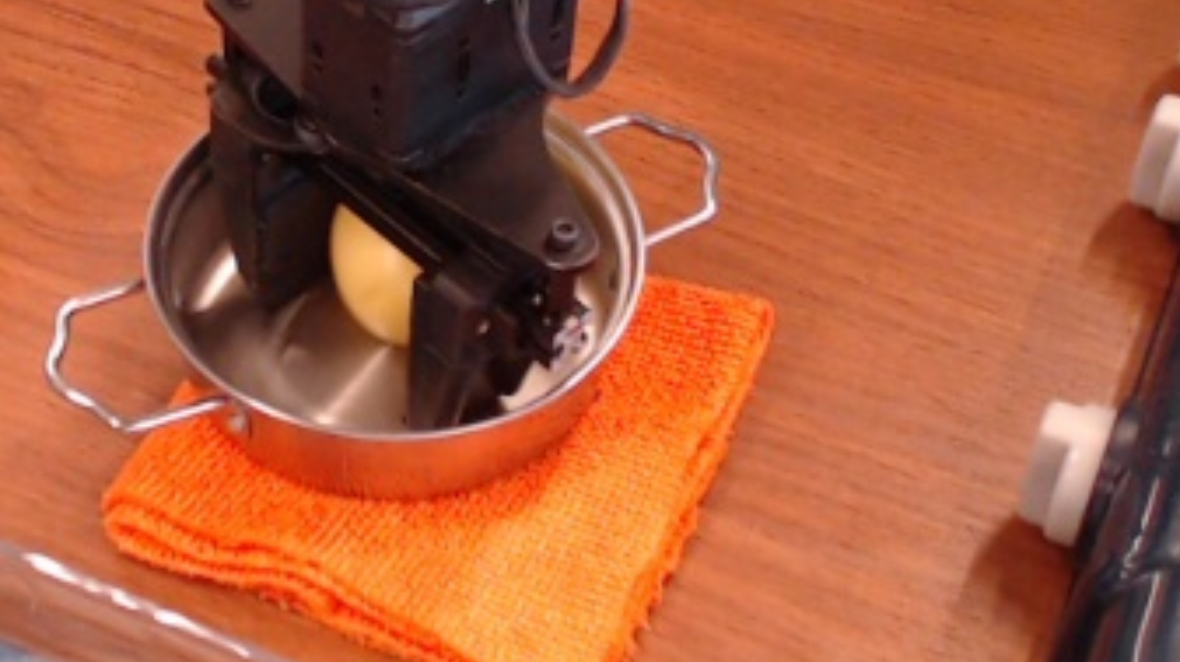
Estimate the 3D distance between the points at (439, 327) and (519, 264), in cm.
2.0
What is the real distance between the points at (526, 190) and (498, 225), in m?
0.01
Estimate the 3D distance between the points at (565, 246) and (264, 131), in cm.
7.5
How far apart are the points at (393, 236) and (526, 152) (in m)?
0.04
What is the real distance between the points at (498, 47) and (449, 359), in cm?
5.8
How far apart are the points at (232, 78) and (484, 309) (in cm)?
7.7
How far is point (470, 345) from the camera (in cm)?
38.9
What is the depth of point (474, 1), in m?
0.37
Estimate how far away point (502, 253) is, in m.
0.39
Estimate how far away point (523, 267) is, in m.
0.39
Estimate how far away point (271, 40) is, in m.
0.41
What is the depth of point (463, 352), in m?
0.39
